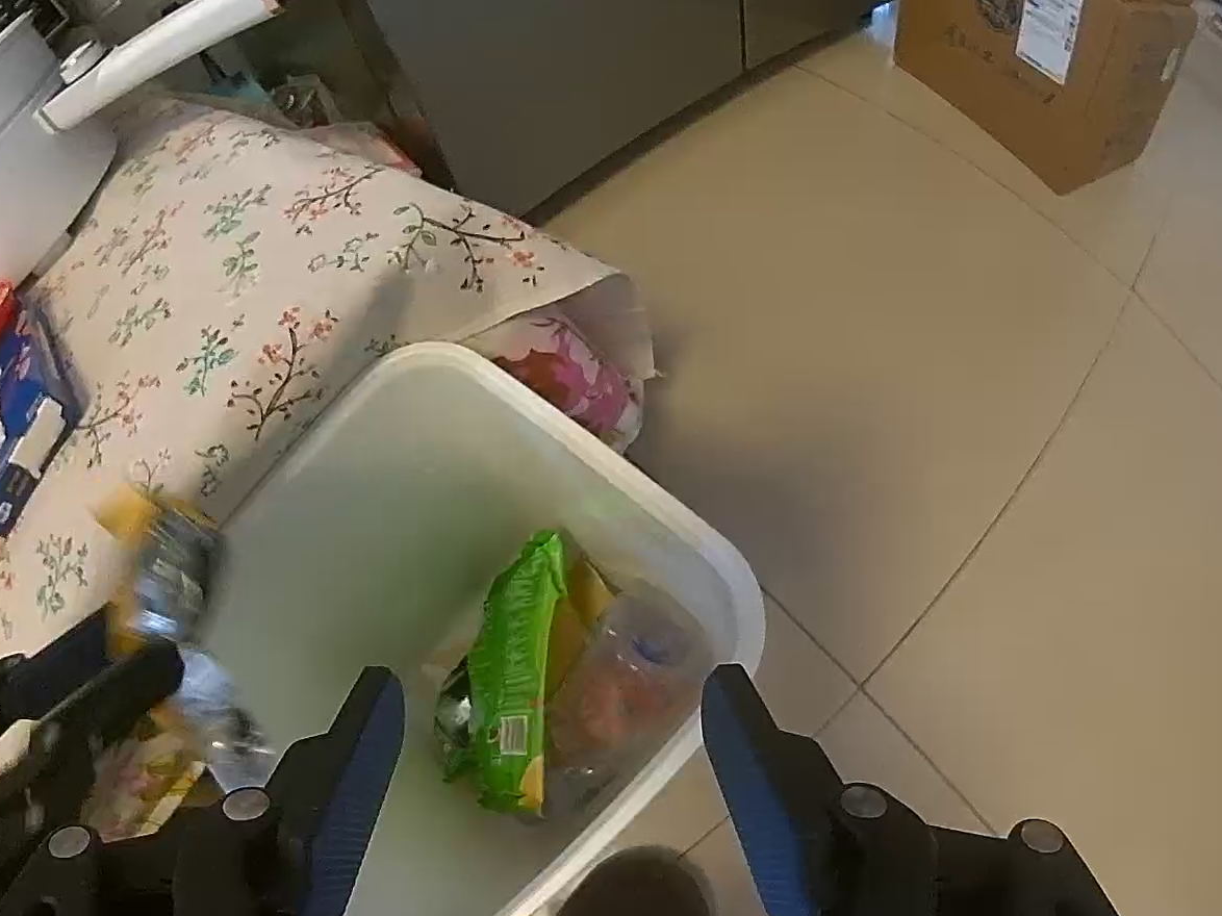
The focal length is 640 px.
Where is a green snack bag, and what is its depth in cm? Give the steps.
Pixel: (507, 659)
Opposite edges: (496, 810), (525, 545)
Span in the image = √((525 - 496)² + (810 - 545)²) = 267 px
True span ≈ 17.8 cm
Distance from the camera = focal length · true span / span in the image = 640 · 17.8 / 267 = 42.7 cm
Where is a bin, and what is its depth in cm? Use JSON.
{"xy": [380, 532], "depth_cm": 36.6}
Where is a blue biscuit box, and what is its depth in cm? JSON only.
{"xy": [16, 401], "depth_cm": 26.1}
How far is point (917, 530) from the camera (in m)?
0.47
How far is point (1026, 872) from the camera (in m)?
0.06
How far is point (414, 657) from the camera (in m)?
0.47
